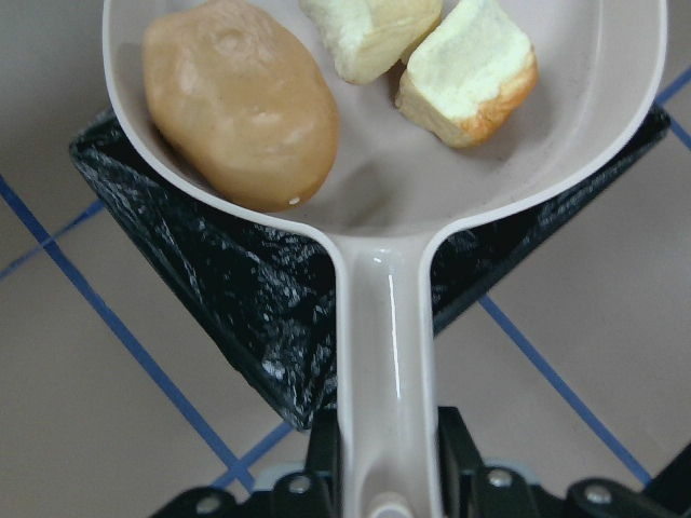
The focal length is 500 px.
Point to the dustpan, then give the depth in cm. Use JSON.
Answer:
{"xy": [454, 183], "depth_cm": 22.4}

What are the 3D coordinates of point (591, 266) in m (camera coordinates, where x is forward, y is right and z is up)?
(0.424, 0.206, -0.006)

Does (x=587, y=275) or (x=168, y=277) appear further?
(x=587, y=275)

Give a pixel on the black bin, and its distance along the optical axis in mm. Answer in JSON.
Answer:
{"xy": [216, 292], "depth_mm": 277}

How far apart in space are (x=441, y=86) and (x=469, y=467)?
16.4 centimetres

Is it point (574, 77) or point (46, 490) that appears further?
point (46, 490)

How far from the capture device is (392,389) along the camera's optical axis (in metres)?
0.15

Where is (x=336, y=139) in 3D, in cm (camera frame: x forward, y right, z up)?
(21.8, -0.5, 5.2)

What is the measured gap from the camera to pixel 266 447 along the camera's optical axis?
0.40 metres

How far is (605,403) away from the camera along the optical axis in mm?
420

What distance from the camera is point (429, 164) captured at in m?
0.23

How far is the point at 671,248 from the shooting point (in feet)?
1.41

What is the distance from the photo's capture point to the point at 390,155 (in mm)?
233

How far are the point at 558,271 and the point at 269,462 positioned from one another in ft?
0.93

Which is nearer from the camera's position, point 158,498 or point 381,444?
point 381,444

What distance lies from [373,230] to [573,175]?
0.08m

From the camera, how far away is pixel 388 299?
160mm

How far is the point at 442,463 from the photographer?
14.2 centimetres

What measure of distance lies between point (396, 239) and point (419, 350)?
3.8 cm
